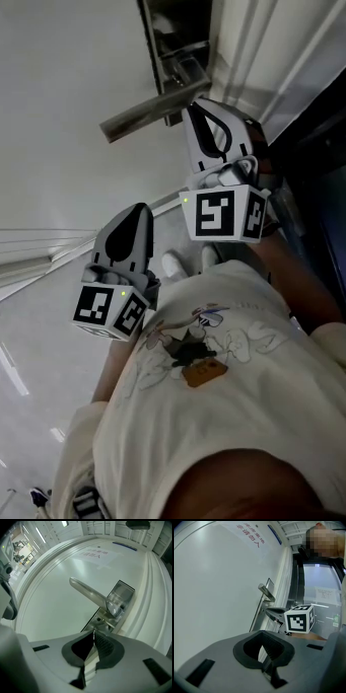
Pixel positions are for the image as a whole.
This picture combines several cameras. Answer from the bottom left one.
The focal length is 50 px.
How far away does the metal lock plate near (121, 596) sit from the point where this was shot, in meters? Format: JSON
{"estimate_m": 0.129}
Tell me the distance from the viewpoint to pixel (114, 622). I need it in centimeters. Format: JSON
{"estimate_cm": 11.5}
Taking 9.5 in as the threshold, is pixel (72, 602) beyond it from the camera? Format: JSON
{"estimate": false}
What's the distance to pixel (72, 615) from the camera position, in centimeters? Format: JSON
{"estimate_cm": 16.3}
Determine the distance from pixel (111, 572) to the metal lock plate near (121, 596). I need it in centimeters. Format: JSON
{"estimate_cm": 11.5}
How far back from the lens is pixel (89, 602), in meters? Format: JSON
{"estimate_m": 0.159}
